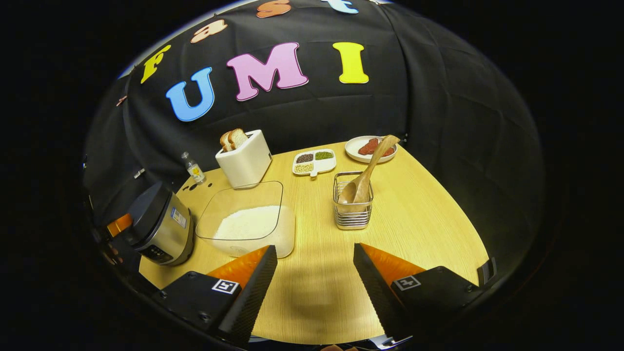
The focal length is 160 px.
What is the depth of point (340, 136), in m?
0.83
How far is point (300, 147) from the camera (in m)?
0.84
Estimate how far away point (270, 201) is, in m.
0.41
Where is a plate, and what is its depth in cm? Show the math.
Pixel: (321, 165)
Edges: (292, 166), (336, 159)
Apparent span = √((336 − 292)² + (166 − 159)²) = 45 px
Actual span ≈ 16.8 cm
Distance from the camera = focal length × actual span ÷ apparent span = 160 × 16.8 ÷ 45 = 59.7 cm
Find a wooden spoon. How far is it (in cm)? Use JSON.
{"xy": [354, 195], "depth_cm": 31.4}
